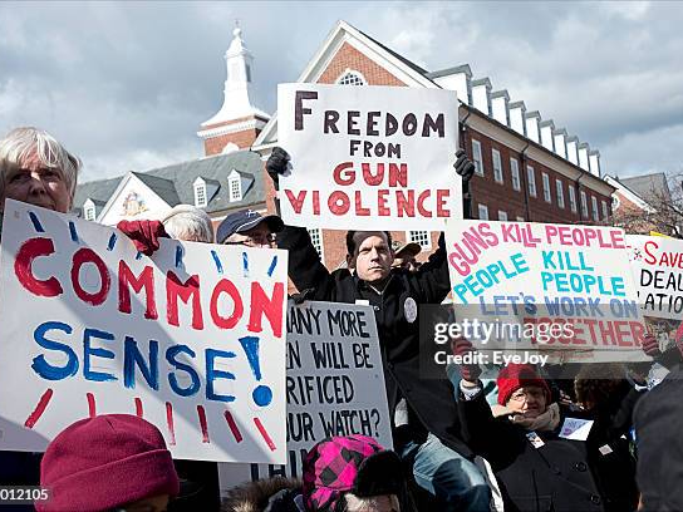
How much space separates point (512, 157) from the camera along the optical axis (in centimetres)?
4704

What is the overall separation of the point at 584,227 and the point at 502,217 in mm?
39564

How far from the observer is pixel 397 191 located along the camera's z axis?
5.16 meters

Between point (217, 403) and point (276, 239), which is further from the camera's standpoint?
point (276, 239)

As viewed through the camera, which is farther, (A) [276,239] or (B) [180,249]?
(A) [276,239]

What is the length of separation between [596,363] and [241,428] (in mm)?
2726

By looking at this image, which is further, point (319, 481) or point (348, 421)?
point (348, 421)

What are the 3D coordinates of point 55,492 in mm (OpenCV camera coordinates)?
(-690, 572, 2235)

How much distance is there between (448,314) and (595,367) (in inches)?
44.5

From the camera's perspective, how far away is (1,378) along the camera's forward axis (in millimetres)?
2942

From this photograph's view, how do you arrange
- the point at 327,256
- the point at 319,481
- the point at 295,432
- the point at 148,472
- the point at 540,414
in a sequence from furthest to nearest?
1. the point at 327,256
2. the point at 540,414
3. the point at 295,432
4. the point at 319,481
5. the point at 148,472

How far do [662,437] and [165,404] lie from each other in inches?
88.2

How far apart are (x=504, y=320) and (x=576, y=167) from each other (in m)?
53.1

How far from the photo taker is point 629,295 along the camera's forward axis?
549 centimetres

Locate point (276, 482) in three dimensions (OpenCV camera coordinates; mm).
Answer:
(-240, 841, 3424)

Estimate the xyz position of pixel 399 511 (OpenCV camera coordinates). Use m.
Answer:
(0.23, 0.99, 3.59)

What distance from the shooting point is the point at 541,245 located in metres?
5.39

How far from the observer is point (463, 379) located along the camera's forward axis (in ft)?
15.3

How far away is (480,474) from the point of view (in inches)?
172

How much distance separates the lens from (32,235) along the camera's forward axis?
316 cm

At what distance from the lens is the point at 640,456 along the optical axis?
1503 mm

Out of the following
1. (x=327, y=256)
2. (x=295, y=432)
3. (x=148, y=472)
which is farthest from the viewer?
(x=327, y=256)

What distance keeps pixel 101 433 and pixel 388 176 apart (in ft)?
10.4
